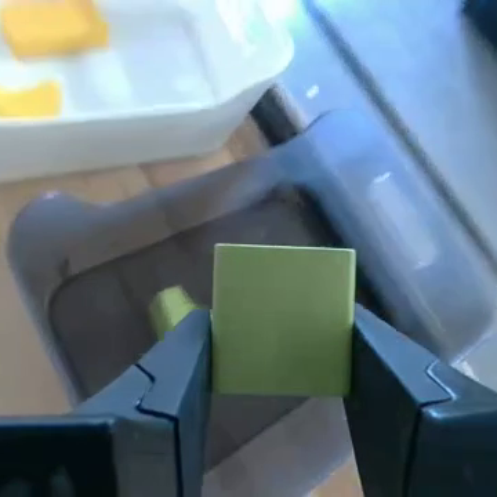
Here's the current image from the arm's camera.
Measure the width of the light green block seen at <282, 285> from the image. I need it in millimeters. 28 millimeters
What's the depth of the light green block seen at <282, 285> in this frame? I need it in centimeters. 9.1 centimeters
